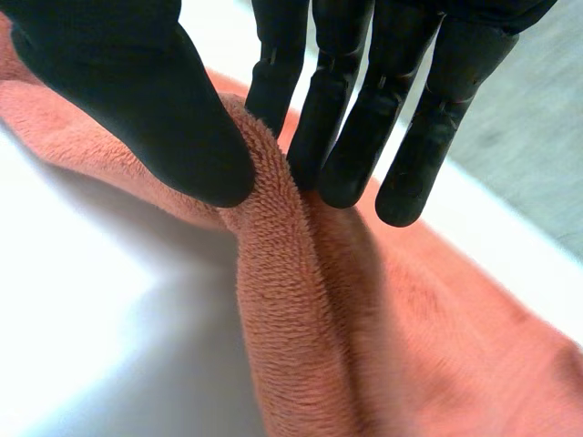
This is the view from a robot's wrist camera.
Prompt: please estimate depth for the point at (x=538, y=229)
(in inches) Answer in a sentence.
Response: In camera coordinates, the point at (x=538, y=229) has a depth of 23.1 in.

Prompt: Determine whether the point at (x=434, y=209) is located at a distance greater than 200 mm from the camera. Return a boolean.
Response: True

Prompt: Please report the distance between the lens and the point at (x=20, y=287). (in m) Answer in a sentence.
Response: Along the camera's viewing axis, the point at (x=20, y=287) is 0.155 m out.

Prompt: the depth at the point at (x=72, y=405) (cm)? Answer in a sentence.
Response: The camera is separated from the point at (x=72, y=405) by 13.8 cm.

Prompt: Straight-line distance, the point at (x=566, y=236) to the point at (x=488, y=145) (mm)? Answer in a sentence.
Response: The direct distance between the point at (x=566, y=236) and the point at (x=488, y=145) works out to 188 mm.

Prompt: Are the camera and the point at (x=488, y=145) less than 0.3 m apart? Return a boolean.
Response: False

